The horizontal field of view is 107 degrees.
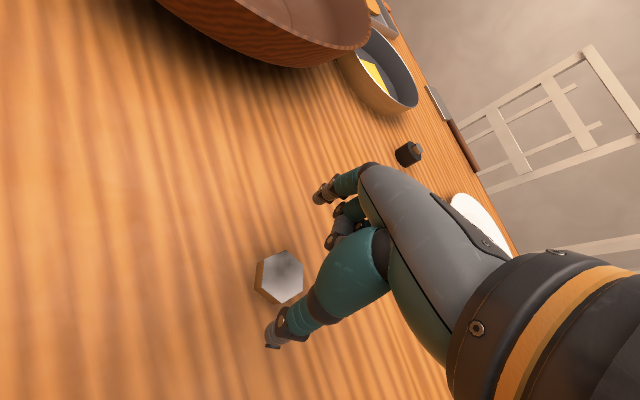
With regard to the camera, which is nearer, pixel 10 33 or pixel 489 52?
pixel 10 33

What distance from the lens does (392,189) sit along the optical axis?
109 millimetres

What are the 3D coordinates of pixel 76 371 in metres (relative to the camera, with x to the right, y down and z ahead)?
(-0.131, 0.092, 0.127)

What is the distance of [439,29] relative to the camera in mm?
2783

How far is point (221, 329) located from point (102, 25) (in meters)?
0.273

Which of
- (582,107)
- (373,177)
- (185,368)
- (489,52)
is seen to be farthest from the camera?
(489,52)

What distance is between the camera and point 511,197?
256.6 centimetres

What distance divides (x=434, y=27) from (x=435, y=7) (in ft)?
0.682

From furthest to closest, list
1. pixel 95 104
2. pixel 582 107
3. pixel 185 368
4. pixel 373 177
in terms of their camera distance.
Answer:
pixel 582 107 > pixel 95 104 > pixel 185 368 > pixel 373 177

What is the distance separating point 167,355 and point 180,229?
0.272ft

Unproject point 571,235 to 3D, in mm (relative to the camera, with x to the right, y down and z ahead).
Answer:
(2423, 342, 2285)

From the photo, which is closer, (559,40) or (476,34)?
(559,40)

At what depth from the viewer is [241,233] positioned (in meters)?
0.209

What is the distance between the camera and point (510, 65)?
239.2 cm

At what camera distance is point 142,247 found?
164 millimetres

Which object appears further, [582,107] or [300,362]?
[582,107]

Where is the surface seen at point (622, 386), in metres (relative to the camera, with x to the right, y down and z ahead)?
(0.045, 0.028, 0.035)

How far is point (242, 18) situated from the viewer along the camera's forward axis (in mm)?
197

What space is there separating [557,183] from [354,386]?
3.089 meters

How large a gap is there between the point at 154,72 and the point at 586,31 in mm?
3280

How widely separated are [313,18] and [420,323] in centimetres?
46.6

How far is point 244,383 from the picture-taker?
0.170m

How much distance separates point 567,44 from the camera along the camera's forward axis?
2099 mm
